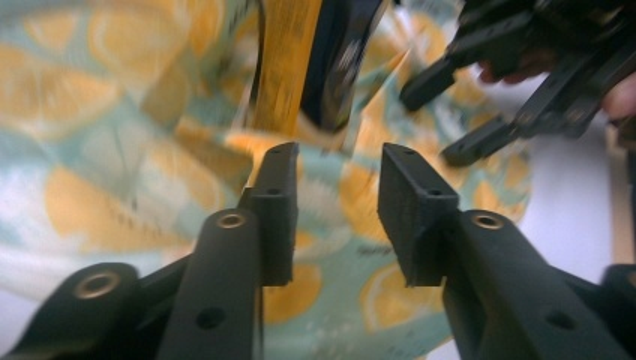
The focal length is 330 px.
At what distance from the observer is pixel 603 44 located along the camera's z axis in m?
0.175

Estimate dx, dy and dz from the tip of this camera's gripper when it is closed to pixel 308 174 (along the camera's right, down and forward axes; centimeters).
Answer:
(-0.8, 0.3, 1.0)

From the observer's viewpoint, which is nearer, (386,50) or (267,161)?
(267,161)

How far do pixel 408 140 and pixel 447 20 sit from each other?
14.1cm

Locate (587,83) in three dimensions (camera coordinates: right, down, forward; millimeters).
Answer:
(145, -52, 173)

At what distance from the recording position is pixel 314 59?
133 mm

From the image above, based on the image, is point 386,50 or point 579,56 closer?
point 579,56

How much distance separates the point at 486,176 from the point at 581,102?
0.065 m

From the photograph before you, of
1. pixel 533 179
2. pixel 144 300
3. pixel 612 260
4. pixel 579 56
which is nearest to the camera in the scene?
pixel 144 300

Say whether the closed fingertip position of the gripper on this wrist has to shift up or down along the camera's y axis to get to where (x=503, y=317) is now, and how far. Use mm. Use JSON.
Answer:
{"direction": "down", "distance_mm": 27}

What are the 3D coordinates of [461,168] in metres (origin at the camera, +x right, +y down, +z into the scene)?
(0.094, -0.008, 0.213)

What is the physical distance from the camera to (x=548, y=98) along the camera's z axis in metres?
0.181

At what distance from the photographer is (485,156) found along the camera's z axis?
0.663 feet

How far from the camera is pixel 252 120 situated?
17.1cm

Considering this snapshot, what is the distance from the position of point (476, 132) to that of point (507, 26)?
7.6 centimetres

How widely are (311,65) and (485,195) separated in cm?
14.5

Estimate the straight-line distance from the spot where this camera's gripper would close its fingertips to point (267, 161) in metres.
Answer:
0.022

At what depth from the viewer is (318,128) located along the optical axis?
0.156 metres

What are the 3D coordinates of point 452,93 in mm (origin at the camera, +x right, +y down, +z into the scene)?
(111, -71, 268)

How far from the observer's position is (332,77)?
0.455ft

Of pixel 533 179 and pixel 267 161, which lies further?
pixel 533 179

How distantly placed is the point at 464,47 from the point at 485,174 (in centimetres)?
8.8

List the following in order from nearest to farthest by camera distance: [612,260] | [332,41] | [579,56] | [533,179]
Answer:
[332,41] < [579,56] < [612,260] < [533,179]

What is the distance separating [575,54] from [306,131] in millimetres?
160

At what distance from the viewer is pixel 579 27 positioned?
0.183 metres

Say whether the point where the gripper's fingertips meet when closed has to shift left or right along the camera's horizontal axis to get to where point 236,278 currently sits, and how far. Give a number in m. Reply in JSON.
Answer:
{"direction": "left", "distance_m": 0.019}

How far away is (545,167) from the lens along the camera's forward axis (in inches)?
9.75
